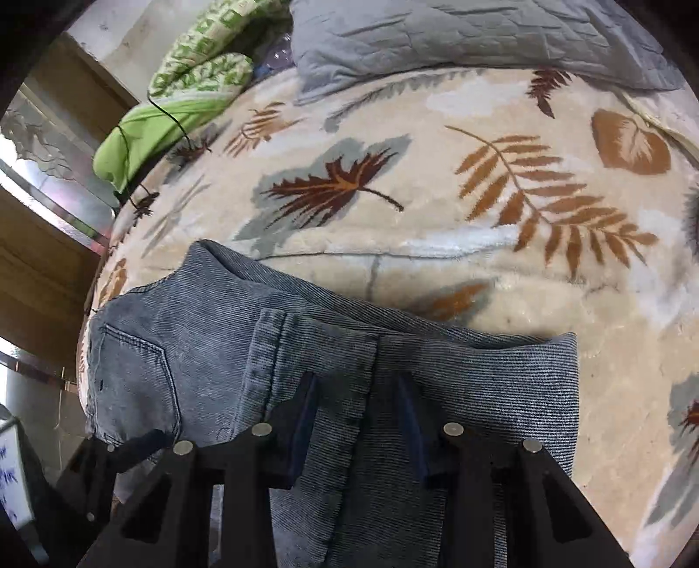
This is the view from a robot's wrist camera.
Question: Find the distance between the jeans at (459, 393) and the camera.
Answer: approx. 10.3 centimeters

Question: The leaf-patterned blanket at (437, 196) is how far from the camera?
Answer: approx. 16.5 centimeters

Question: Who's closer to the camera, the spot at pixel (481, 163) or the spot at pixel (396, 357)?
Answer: the spot at pixel (396, 357)

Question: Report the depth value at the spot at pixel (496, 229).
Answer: approx. 13.0 centimeters

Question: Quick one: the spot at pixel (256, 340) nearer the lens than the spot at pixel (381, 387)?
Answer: no

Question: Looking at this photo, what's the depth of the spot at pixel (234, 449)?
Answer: approx. 6.4 centimeters

